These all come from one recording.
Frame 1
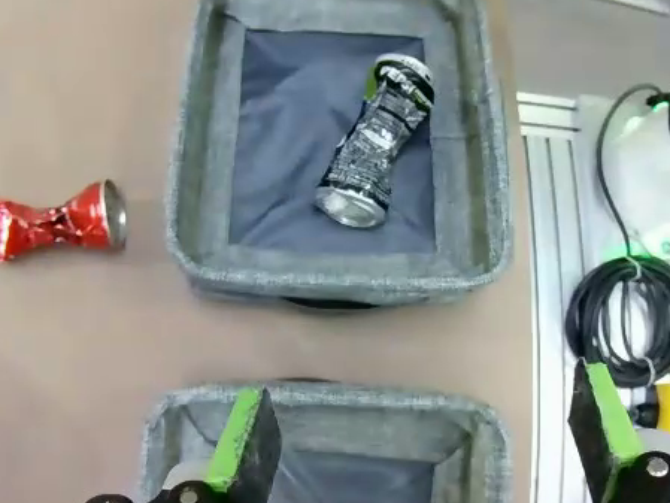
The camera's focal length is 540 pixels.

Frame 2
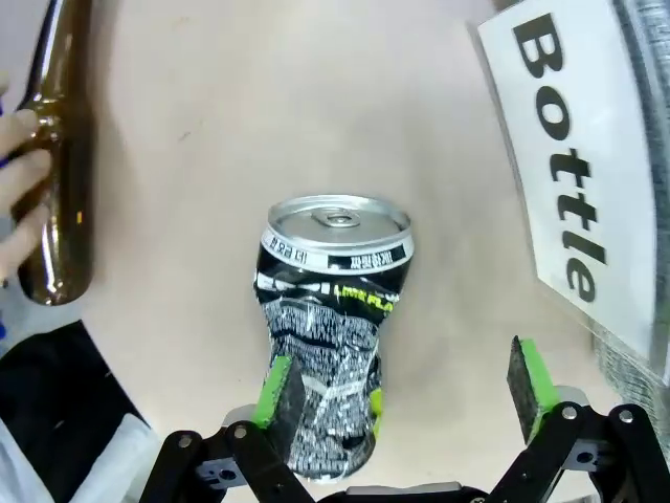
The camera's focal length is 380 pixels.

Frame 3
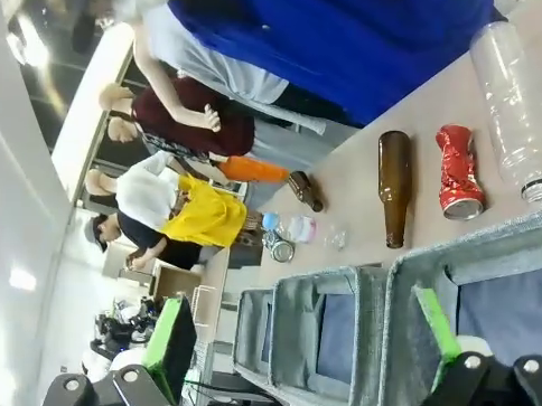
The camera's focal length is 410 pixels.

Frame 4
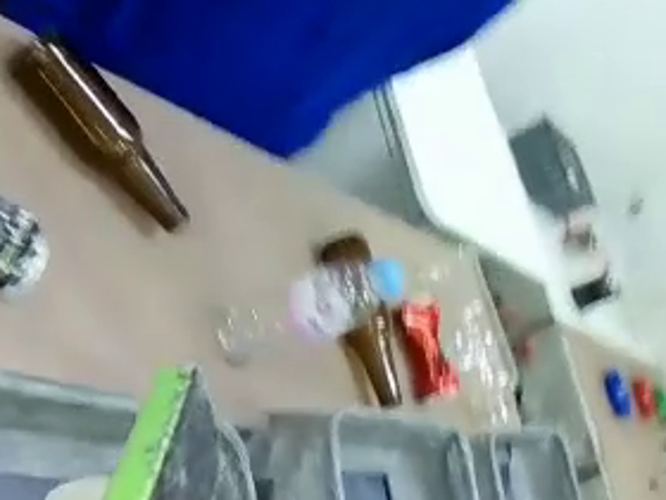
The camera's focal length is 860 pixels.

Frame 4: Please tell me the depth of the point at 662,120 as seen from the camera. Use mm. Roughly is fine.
2945 millimeters

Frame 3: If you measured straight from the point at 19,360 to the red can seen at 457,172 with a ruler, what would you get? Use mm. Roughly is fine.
4563 millimeters

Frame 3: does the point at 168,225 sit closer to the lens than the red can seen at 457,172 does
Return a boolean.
false

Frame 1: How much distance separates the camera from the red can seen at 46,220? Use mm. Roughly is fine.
371 millimeters

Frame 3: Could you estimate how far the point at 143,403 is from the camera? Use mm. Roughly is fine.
93 millimeters

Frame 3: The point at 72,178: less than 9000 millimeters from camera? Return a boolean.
true

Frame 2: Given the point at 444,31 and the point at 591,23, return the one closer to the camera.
the point at 591,23

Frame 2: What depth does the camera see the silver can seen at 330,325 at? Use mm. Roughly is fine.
134 millimeters

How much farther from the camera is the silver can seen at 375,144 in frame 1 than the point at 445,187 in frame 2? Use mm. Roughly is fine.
241 millimeters

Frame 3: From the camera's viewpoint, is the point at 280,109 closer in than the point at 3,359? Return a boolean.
true

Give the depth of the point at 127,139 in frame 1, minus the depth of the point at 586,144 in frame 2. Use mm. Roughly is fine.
348 millimeters

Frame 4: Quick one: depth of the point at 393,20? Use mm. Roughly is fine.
861 millimeters

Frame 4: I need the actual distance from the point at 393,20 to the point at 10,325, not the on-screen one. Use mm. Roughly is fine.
506 millimeters

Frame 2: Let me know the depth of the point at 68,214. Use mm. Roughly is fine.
177 millimeters

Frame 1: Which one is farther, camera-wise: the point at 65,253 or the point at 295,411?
the point at 65,253

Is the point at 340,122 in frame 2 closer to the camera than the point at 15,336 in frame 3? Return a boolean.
true

